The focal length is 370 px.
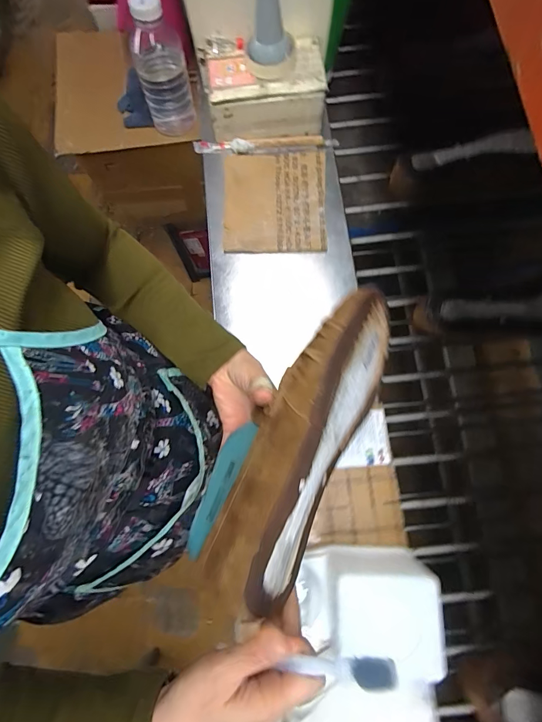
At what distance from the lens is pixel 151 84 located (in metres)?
0.665

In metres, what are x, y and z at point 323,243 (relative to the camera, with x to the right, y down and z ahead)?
(0.088, -0.198, 0.612)

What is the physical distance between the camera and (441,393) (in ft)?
2.877

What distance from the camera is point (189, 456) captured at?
0.403m

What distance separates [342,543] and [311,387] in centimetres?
32.0

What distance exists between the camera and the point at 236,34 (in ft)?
1.913

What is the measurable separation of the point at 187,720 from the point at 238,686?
37 millimetres

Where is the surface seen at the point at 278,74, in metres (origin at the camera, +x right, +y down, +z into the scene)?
(0.012, -0.465, 0.578)

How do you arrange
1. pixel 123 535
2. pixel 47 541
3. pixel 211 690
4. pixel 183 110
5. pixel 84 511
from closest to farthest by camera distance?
pixel 47 541
pixel 84 511
pixel 211 690
pixel 123 535
pixel 183 110

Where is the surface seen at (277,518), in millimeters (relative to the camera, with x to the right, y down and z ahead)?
(5, 115, 277)

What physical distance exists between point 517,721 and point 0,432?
638 mm

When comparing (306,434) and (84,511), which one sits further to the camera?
(306,434)

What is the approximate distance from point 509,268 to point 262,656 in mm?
878

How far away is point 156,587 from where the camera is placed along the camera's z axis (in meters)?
1.245

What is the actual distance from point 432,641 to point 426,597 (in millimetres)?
42

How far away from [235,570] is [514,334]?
52.1 cm

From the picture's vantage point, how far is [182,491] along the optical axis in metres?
0.397

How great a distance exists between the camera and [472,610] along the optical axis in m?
0.787

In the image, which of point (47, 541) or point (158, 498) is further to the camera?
point (158, 498)

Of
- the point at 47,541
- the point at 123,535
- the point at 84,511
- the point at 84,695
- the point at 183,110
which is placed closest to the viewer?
the point at 47,541

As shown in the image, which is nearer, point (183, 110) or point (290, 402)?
point (290, 402)

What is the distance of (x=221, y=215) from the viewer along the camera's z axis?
0.624 meters

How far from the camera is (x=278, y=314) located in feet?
2.136
